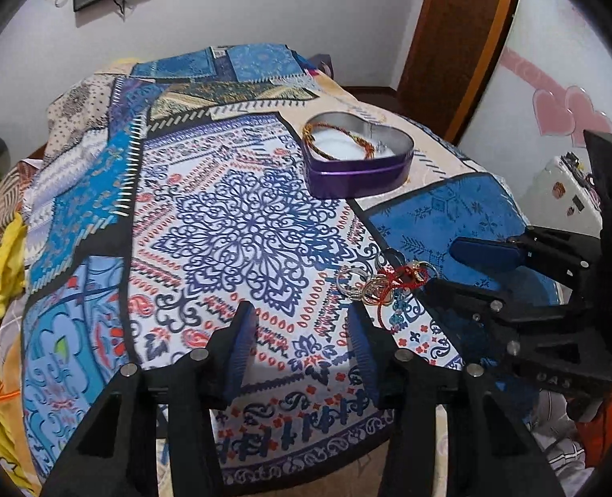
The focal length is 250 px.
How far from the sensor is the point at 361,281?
154 millimetres

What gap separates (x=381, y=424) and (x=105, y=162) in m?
0.332

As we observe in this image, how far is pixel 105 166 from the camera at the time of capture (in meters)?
0.190

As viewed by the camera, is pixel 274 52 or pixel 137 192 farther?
pixel 274 52

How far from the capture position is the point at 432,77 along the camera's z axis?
1407mm

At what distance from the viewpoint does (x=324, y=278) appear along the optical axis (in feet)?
0.506

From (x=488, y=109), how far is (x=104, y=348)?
1364mm

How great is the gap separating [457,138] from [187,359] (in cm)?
137.0

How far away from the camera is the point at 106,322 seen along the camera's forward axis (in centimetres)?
9.7

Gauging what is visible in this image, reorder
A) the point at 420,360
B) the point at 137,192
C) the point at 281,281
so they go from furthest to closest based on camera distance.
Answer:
the point at 137,192, the point at 281,281, the point at 420,360

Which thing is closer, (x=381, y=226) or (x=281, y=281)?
(x=281, y=281)

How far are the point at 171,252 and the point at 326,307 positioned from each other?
10.6 centimetres

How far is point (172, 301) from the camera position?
0.115 meters

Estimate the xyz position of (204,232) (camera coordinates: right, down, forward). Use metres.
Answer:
(-0.073, -0.011, 0.168)

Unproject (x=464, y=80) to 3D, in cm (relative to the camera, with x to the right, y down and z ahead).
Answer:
(113.1, -118.5, 117.0)

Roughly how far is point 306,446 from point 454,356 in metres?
0.095

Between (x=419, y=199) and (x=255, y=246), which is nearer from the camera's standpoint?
(x=255, y=246)

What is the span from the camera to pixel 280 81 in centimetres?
55.4

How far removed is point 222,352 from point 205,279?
65mm

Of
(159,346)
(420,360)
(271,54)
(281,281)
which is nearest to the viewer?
(420,360)

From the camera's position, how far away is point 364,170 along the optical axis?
0.174m

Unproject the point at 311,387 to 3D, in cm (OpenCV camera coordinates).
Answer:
(0.3, 6.8, 10.8)

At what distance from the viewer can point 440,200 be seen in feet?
0.622
